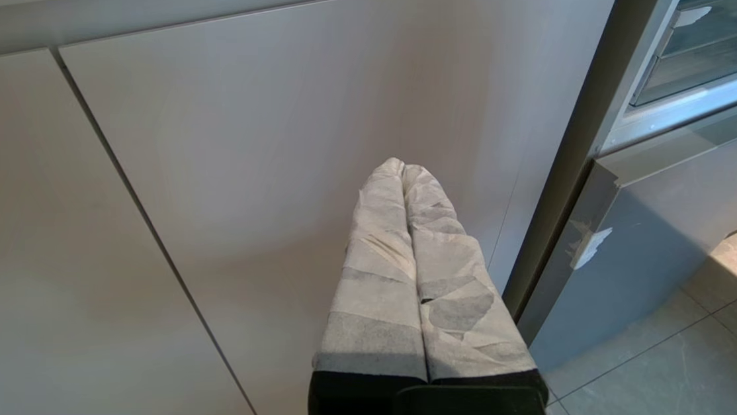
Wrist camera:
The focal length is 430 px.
> Tell which is farther away: the spot at (208, 320) or the spot at (568, 202).
[1] the spot at (208, 320)
[2] the spot at (568, 202)
[2] the spot at (568, 202)
> How long would a straight line from the spot at (208, 320) to the spot at (554, 17) be?
[1] 53 centimetres
[2] 148 centimetres
[3] 105 centimetres
[4] 74 centimetres
[1] 53 centimetres
> Check if the spot at (676, 220) is closer to camera than the spot at (554, 17).
[1] No
[2] Yes
[1] No
